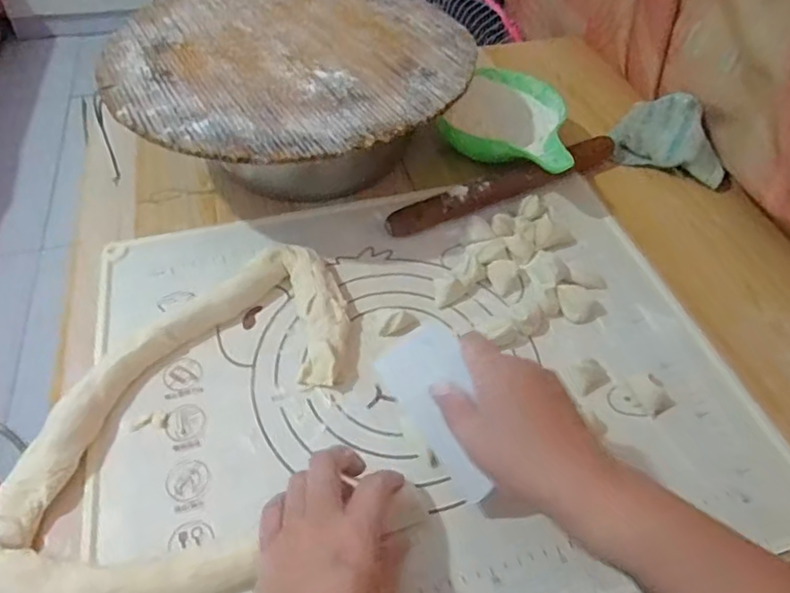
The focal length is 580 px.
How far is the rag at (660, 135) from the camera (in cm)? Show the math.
Edges: (613, 160), (720, 160)
Actual size ~ 12.2 cm
Size in the image = 720 - 613 = 107 px
Distance from the camera = focal length * actual size / size in the image = 580 * 12.2 / 107 = 66.1 cm
